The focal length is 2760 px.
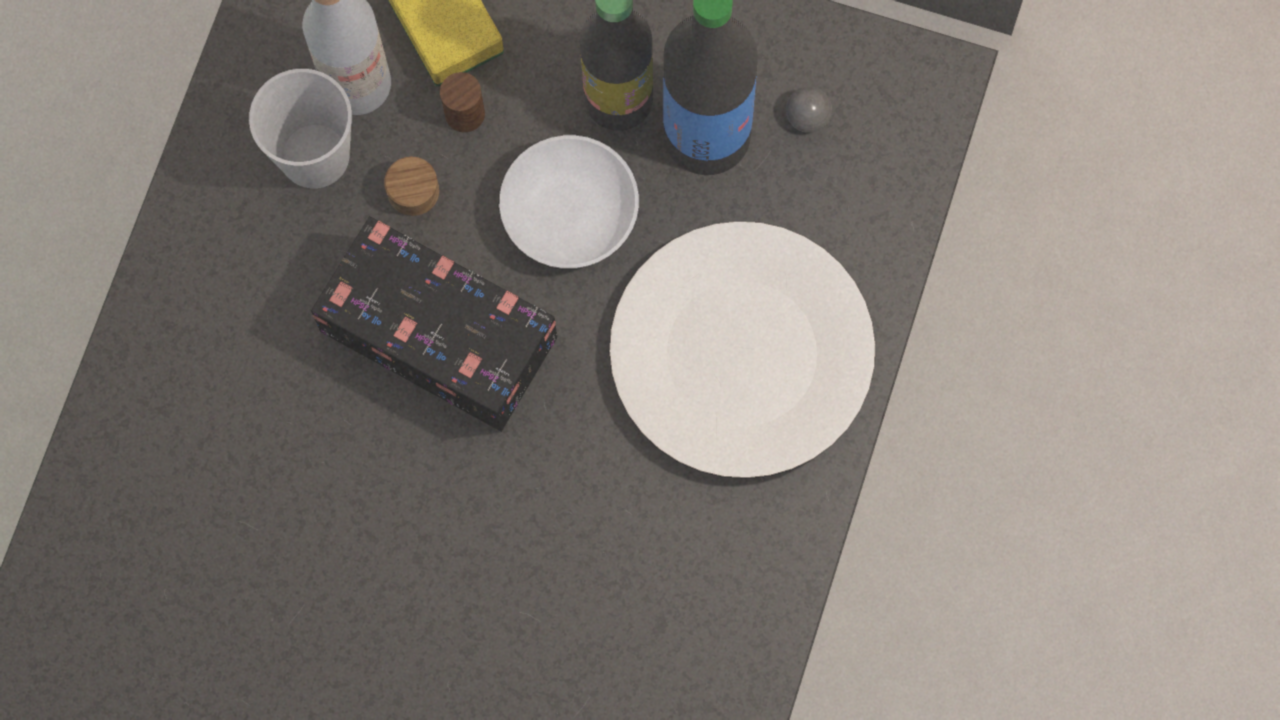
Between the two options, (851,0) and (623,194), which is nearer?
(623,194)

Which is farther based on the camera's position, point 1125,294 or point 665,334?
point 1125,294

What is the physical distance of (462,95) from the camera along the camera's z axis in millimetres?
2351

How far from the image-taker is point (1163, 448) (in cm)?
301.0

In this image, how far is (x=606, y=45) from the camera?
2.24m

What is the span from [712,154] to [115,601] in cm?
62.5

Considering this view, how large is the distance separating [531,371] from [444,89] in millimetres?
254

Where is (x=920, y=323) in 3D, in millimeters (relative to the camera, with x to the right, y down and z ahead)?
(310, -40, 3049)

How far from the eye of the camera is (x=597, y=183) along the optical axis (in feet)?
7.81

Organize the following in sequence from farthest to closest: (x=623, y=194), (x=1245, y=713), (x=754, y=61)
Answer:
(x=1245, y=713) > (x=623, y=194) > (x=754, y=61)

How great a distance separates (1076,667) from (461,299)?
3.205ft

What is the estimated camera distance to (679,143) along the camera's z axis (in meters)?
2.33

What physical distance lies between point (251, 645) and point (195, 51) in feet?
3.45

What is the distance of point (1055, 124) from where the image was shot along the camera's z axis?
3107 mm

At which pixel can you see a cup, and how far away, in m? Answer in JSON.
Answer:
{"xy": [303, 126], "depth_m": 2.398}

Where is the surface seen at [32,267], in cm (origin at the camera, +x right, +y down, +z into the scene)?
(-67.7, -10.3, 307.5)

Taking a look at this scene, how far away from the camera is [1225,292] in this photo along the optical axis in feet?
10.02

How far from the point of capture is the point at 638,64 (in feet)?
7.43
